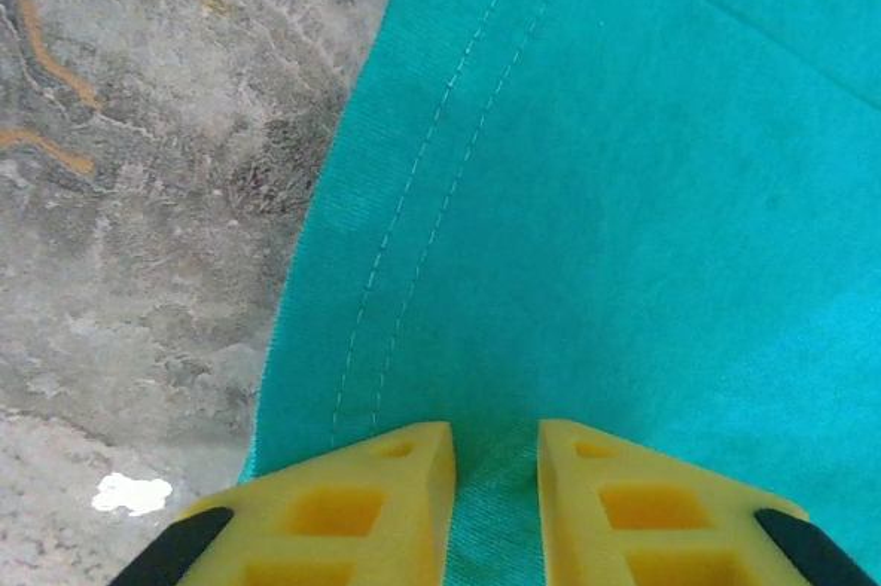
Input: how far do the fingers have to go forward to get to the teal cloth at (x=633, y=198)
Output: 1.8 centimetres
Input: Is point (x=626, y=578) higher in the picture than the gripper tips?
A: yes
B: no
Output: B
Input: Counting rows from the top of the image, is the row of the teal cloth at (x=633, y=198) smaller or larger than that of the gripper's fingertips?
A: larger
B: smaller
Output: B
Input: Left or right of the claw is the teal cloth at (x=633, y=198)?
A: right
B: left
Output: A
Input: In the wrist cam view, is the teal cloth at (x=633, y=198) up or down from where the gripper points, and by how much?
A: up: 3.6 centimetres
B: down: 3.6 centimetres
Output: A
